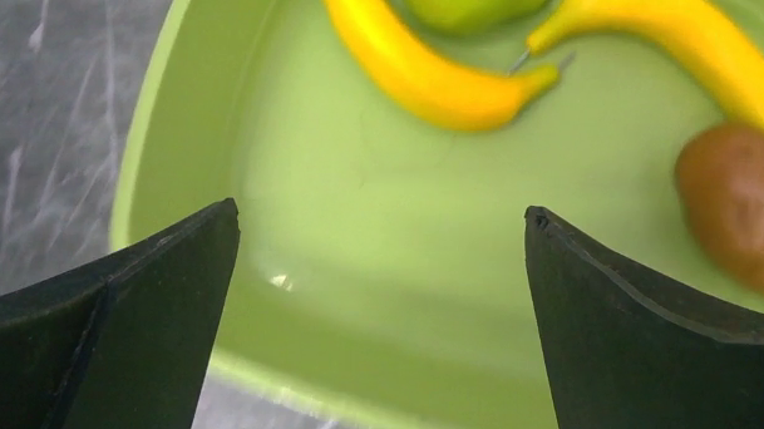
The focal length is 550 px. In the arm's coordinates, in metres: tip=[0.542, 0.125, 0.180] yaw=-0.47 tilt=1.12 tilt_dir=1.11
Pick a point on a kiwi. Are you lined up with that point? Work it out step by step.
Kiwi: pixel (757, 207)
Spot straight below the gripper: (395, 251)
Error right in the image ≈ 0.176 m
Error up in the image ≈ 0.018 m
Image right, in the arm's axes = (cos(yaw), sin(yaw)) = (cos(-0.47), sin(-0.47)) = (0.892, -0.453)
Image up, in the arm's axes = (-sin(yaw), cos(yaw)) = (0.453, 0.892)
Move = error right × image right + error up × image up = 0.176 × (0.892, -0.453) + 0.018 × (0.453, 0.892) = (0.165, -0.064) m
Goal = tip + move = (0.542, 0.125) + (0.165, -0.064) = (0.707, 0.061) m
Distance to move = √(0.165² + (-0.064)²) = 0.177 m
Lined up (within 0.02 m)? 0.177 ≥ 0.02, so no
